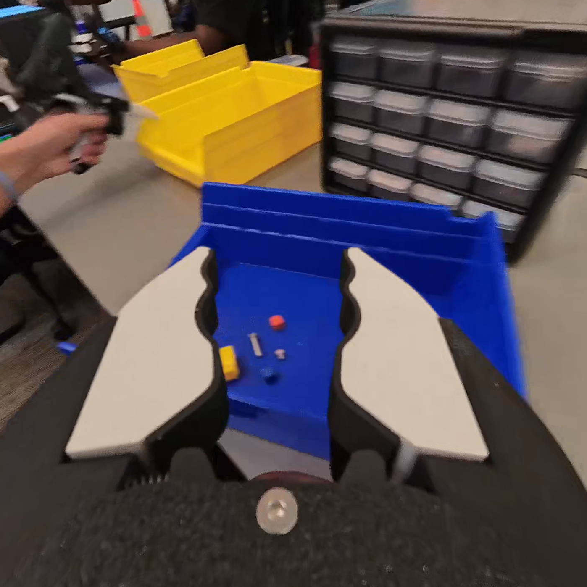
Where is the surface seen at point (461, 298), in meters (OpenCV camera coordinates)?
(0.153, 0.003, 0.315)

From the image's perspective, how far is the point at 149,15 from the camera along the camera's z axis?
277.3 cm

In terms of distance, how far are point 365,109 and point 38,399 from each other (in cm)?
41.5

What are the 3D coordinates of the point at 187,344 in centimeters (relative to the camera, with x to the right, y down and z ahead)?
(-2.6, 1.2, 8.2)

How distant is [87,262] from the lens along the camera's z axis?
0.434m

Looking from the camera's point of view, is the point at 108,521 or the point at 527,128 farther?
the point at 527,128

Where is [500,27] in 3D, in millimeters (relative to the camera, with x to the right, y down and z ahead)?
(160, -208, 258)

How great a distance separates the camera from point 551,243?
0.401m

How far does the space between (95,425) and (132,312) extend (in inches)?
1.33

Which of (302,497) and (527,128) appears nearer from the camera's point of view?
(302,497)

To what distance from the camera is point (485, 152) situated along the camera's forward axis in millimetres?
329

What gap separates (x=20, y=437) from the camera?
0.062m

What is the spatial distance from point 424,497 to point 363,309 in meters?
0.050

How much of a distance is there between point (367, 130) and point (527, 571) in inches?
16.65

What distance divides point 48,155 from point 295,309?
405 millimetres

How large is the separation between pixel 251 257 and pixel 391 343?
33.0cm

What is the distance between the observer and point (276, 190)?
33.2 cm

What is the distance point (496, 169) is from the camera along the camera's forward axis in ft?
1.086

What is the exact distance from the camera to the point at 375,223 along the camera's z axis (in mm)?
323

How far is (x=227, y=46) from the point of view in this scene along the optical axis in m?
1.133
